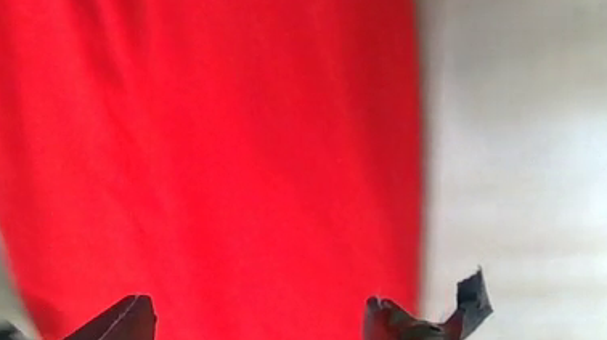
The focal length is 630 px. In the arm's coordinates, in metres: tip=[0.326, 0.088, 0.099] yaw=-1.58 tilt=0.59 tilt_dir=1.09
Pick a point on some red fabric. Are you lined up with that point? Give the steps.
Red fabric: at (180, 26)
Going straight down, the gripper lands at: (385, 165)
Offset right in the image ~ -0.076 m
Offset up in the image ~ 0.035 m
Image right, in the arm's axes = (cos(yaw), sin(yaw)) = (cos(-1.58), sin(-1.58)) = (-0.009, -1.000)
Image up, in the arm's axes = (-sin(yaw), cos(yaw)) = (1.000, -0.009)
Move = offset right * image right + offset up * image up = -0.076 * (-0.009, -1.000) + 0.035 * (1.000, -0.009) = (0.036, 0.076) m
Goal = tip + move = (0.326, 0.088) + (0.036, 0.076) = (0.362, 0.164) m
Length of the move = sqrt(0.036**2 + 0.076**2) = 0.084 m
Lined up (within 0.02 m)? 0.084 >= 0.02, so no
